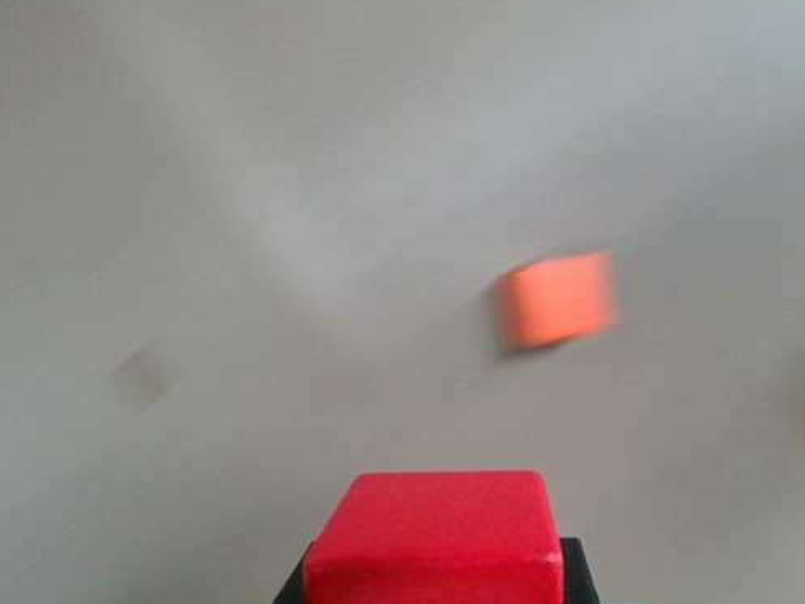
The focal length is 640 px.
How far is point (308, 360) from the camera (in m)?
0.406
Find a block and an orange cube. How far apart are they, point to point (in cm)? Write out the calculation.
Block: pixel (436, 568), depth ≈ 11.8 cm
Orange cube: pixel (558, 298), depth ≈ 41.0 cm
Gap across the image ≈ 8.6 cm
Depth gap = 41.0 - 11.8 = 29.2 cm
Distance = √(gap across the image² + depth gap²) = √(8.6² + 29.2²) = 30.4 cm
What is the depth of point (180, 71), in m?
0.382
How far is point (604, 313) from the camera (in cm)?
42.0
